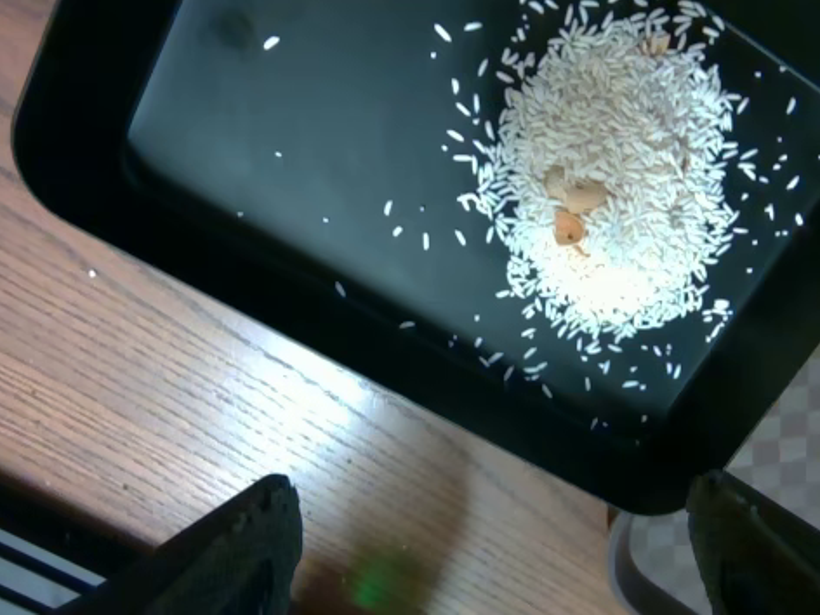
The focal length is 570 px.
[request] sideways move needed to align with the black tray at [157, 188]?
[reply] 129 mm left
[request] Report the distance the black tray lies ahead of the fingertips along the gripper's heading.
[reply] 144 mm
